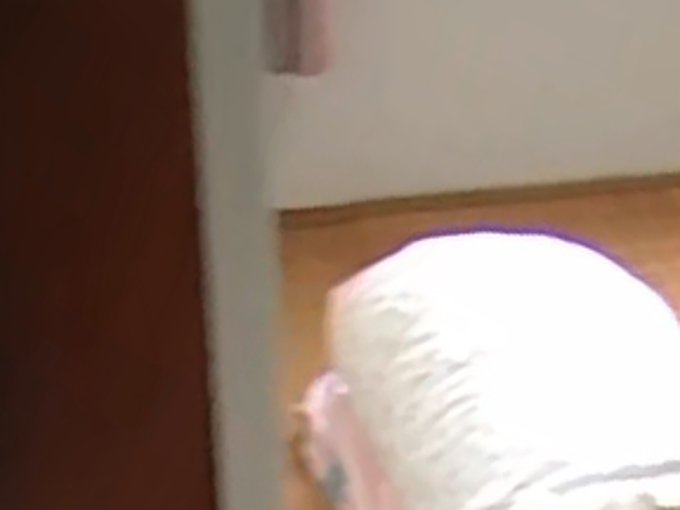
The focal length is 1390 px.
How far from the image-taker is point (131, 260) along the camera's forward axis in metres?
0.388

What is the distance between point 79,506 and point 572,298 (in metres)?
1.096

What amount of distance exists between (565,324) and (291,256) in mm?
626

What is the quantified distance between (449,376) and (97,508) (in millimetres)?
850

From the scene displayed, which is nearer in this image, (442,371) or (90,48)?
(90,48)

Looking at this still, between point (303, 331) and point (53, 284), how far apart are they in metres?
1.702

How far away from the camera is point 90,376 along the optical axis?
1.314 feet

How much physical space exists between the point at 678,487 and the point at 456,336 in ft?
1.196

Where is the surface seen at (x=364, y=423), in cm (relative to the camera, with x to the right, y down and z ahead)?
(2.5, 16.7, 140.2)

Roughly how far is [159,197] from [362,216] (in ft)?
5.166

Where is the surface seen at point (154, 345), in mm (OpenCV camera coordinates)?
(-52, 25, 399)

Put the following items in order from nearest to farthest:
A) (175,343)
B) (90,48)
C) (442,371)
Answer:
(90,48)
(175,343)
(442,371)

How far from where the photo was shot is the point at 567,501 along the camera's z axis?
107.6 cm

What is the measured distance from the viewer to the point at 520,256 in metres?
1.472

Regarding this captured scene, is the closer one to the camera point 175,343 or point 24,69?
point 24,69

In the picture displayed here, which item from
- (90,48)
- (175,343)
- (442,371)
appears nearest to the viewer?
(90,48)

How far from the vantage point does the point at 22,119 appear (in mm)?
369

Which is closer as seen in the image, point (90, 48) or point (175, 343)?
point (90, 48)

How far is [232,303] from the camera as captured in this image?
2.178 m

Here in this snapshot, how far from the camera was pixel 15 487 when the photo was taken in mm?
413

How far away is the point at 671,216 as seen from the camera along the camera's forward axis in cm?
222.0

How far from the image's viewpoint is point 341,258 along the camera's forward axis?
6.621ft

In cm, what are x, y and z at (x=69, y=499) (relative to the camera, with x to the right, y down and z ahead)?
(-7.7, 7.0, 41.6)
